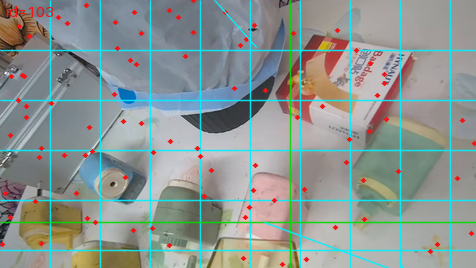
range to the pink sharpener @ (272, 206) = 22.7 centimetres
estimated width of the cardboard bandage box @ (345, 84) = 13.2 centimetres
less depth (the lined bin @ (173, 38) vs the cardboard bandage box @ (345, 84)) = The lined bin
